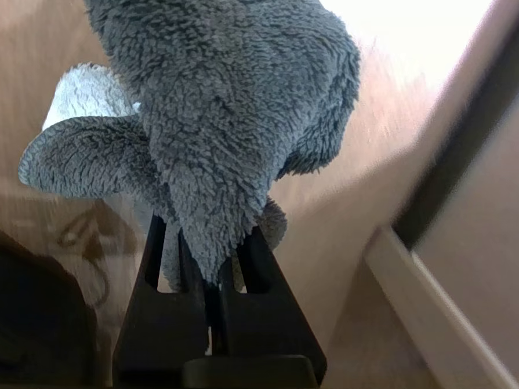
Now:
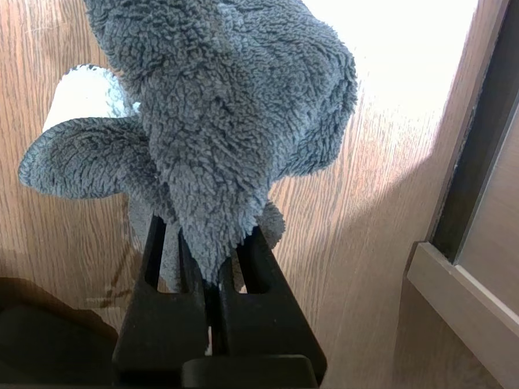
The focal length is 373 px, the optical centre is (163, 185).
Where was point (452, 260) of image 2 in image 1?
[409, 248]
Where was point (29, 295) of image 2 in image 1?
out of view
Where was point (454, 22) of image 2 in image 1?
[470, 11]
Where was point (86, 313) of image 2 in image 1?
[47, 260]
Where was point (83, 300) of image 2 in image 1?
[45, 247]
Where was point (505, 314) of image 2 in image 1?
[448, 305]
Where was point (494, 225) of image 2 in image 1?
[457, 223]
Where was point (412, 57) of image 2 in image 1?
[419, 42]
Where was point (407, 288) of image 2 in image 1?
[361, 267]
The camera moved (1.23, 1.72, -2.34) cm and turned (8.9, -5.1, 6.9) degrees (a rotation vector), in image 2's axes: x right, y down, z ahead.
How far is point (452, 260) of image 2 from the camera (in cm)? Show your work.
Same point in image 1: (409, 248)
Lens distortion: too large to triangulate
Depth ~ 45.3 cm
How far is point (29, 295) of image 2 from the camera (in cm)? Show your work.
Same point in image 1: out of view, so can't triangulate
Depth ~ 55.1 cm
